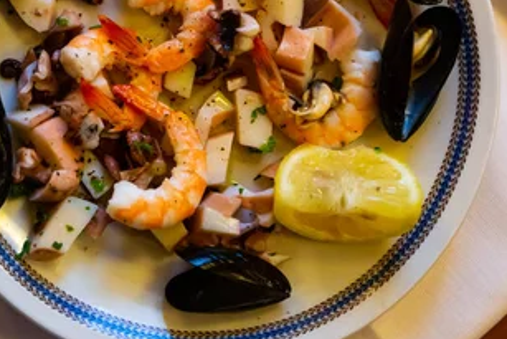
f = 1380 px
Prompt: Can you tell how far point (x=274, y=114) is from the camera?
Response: 61.8 cm

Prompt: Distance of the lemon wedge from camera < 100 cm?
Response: yes

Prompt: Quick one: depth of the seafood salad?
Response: 62.5 cm

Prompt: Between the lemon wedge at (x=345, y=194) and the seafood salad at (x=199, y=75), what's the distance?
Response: 8.6 cm

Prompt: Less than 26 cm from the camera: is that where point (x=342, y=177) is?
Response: no

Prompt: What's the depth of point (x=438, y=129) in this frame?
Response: 62.3 cm

